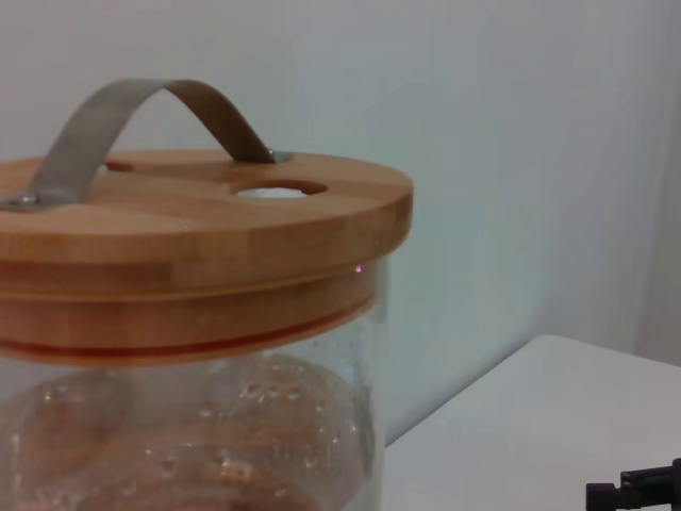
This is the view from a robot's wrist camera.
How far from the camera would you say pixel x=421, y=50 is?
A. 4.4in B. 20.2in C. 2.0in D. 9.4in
B
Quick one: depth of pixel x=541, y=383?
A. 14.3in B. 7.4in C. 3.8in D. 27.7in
D
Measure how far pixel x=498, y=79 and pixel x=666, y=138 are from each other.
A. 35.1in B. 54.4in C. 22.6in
C
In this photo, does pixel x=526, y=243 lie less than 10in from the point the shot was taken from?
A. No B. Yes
A
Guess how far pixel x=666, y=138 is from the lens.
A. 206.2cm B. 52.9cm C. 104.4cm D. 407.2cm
C
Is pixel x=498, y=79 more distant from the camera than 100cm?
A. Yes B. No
B
